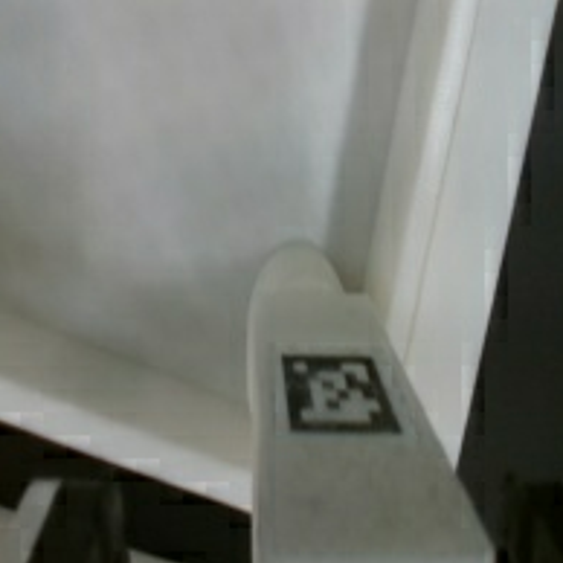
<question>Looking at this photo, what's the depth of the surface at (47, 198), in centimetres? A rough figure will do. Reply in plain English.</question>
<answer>The range from the camera to the surface at (47, 198) is 14 cm.</answer>
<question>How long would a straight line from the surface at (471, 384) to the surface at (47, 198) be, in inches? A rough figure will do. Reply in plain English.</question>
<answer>The distance from the surface at (471, 384) to the surface at (47, 198) is 5 in.</answer>
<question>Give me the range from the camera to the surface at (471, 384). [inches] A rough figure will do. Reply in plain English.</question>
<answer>In this image, the depth of the surface at (471, 384) is roughly 5 in.</answer>
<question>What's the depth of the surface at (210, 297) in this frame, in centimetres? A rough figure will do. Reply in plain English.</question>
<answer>The camera sees the surface at (210, 297) at a depth of 15 cm.</answer>
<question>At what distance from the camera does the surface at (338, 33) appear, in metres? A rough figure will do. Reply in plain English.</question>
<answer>Relative to the camera, the surface at (338, 33) sits at a depth of 0.14 m.</answer>
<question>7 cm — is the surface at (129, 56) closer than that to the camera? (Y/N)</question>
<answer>N</answer>
